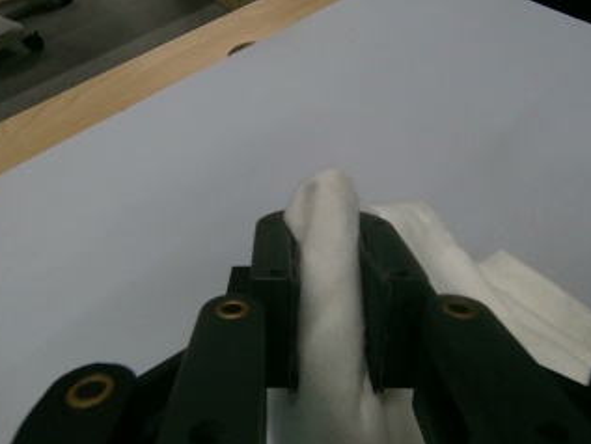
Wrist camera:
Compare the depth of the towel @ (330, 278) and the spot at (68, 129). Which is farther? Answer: The spot at (68, 129)
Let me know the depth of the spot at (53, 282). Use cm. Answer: Approx. 25.1 centimeters
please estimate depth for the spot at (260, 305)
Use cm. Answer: Approx. 7.3 centimeters
